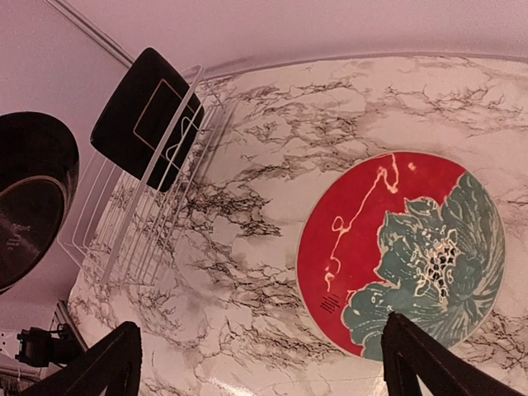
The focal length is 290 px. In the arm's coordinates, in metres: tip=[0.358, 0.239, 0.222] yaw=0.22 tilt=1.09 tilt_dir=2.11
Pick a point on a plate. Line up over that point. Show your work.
Plate: at (402, 237)
Spot straight below the gripper: (362, 338)
Gap right in the picture ≈ 0.053 m
Gap up in the picture ≈ 0.093 m
Picture right, in the arm's axes = (cos(yaw), sin(yaw)) = (cos(0.22), sin(0.22)) = (0.976, 0.218)
Picture up, in the arm's axes = (-sin(yaw), cos(yaw)) = (-0.218, 0.976)
Move = gap right × picture right + gap up × picture up = 0.053 × (0.976, 0.218) + 0.093 × (-0.218, 0.976) = (0.031, 0.102) m
New position = tip + move = (0.358, 0.239) + (0.031, 0.102) = (0.389, 0.341) m
Length of the move = √(0.031² + 0.102²) = 0.107 m
Lined up to begin with (within 0.02 m)? 0.107 ≥ 0.02, so no
